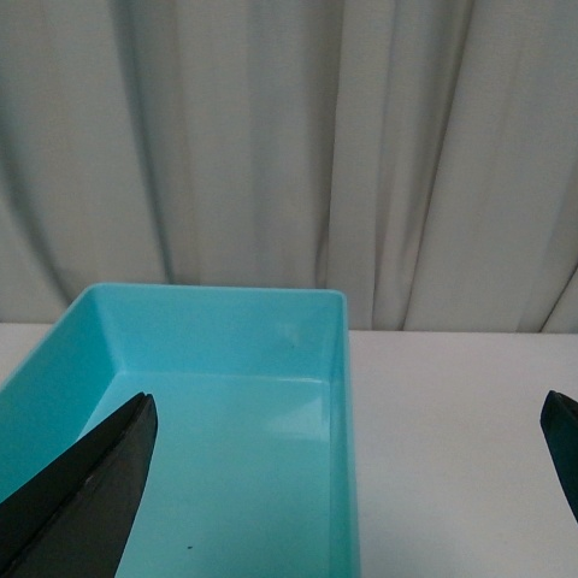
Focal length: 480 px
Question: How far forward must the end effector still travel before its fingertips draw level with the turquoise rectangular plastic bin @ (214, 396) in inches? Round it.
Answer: Roughly 11 inches.

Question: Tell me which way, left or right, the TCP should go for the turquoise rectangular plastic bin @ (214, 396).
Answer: Left.

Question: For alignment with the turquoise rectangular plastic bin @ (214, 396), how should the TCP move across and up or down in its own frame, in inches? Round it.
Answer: Left: 3 inches, down: 9 inches.

